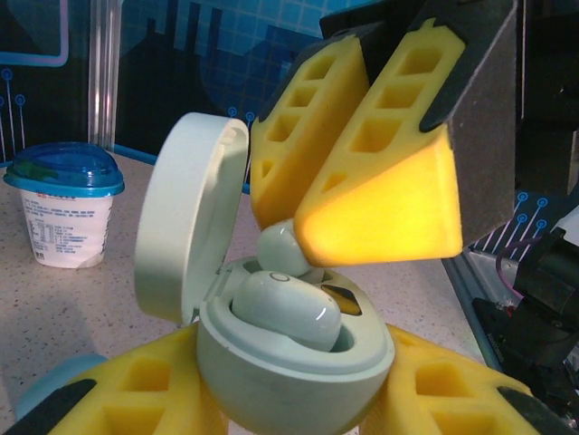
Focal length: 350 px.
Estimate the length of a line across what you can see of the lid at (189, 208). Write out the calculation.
True size ~ 4.5 cm
Opposite edges: (164, 318), (212, 115)
Apparent size = sqrt((212 - 164)**2 + (318 - 115)**2) = 209 px
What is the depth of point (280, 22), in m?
0.623
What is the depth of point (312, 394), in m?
0.054
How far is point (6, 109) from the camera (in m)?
0.550
